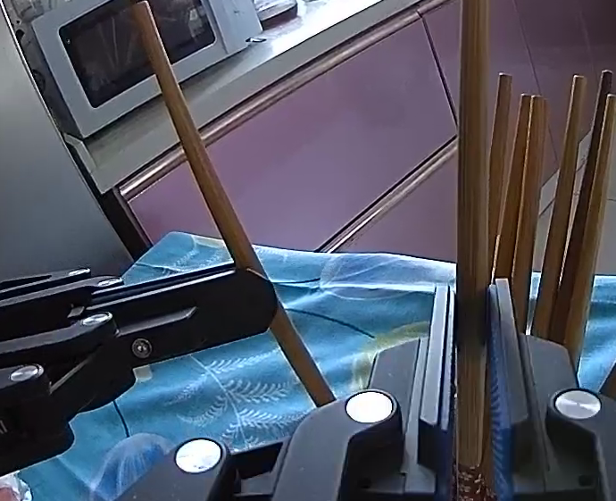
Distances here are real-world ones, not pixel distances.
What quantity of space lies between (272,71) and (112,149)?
1.003ft

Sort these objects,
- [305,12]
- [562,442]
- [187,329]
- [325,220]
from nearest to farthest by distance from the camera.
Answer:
[562,442] < [187,329] < [325,220] < [305,12]

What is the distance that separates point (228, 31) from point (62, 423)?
3.231 ft

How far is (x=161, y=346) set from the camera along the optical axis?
5.35 inches

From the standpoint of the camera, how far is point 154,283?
0.158 meters

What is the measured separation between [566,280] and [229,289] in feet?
0.334

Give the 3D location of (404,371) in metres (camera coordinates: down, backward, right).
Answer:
(0.022, -0.096, 0.017)

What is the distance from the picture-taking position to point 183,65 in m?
0.991

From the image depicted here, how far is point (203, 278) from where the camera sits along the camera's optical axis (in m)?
0.147

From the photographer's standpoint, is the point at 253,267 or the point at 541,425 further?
the point at 253,267

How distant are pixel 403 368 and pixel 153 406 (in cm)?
38.2

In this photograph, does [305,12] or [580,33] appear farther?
[580,33]

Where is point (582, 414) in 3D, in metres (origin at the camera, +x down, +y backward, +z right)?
(0.026, -0.072, 0.039)

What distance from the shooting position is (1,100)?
1.991 feet

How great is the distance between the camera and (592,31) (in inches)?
58.71

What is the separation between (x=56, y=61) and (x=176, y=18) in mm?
243

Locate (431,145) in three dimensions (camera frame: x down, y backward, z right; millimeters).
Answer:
(-231, -1166, 270)

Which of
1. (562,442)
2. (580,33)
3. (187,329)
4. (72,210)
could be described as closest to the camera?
(562,442)

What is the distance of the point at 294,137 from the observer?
0.965 m

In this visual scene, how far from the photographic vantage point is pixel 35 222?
66.8 cm

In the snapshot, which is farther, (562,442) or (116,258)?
(116,258)

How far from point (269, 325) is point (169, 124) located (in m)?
0.755

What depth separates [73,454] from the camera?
425mm
